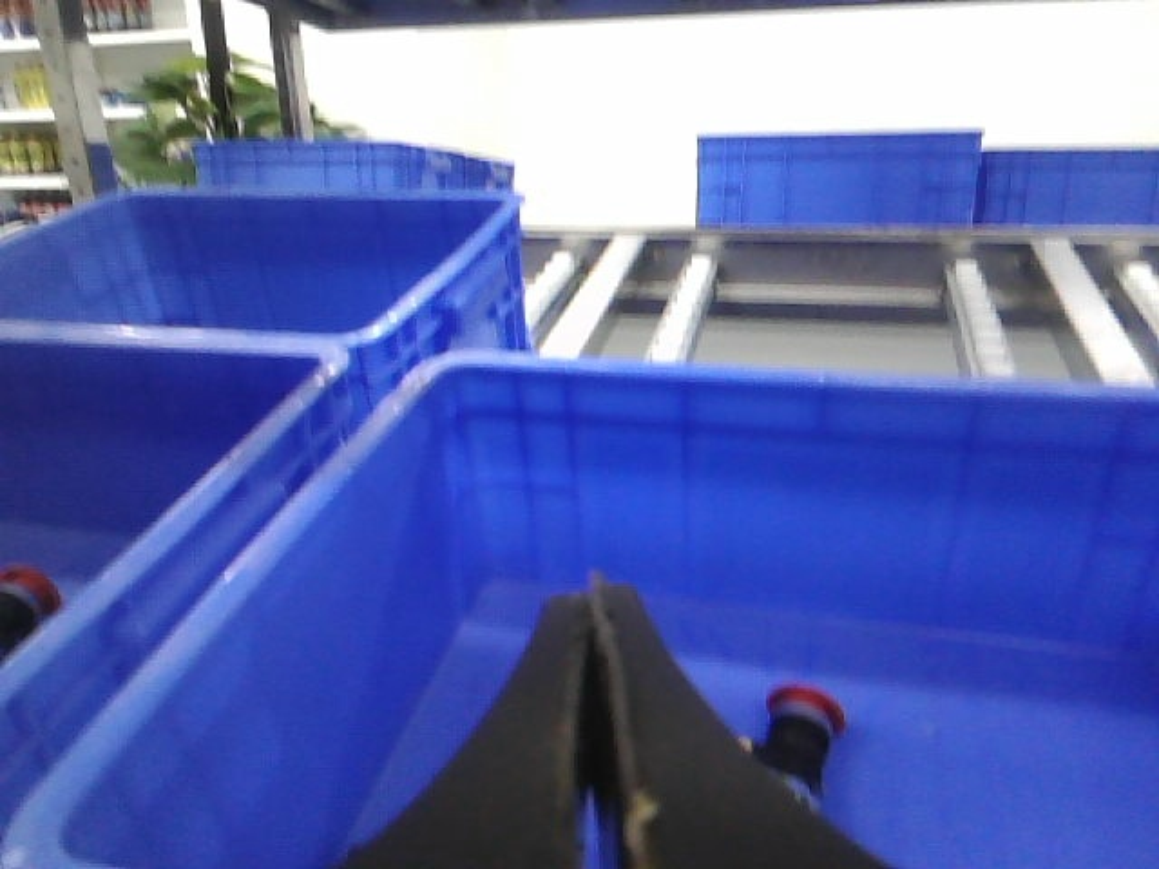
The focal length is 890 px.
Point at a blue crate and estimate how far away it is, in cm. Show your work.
Pixel: (908, 180)
Edges: (698, 179), (975, 179)
Apparent size = 975 - 698 = 277 px
Actual size ≈ 41.9 cm
Depth = focal length * actual size / apparent size = 890 * 41.9 / 277 = 134.6 cm
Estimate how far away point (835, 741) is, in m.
0.450
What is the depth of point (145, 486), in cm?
61.0
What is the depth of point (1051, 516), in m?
0.449
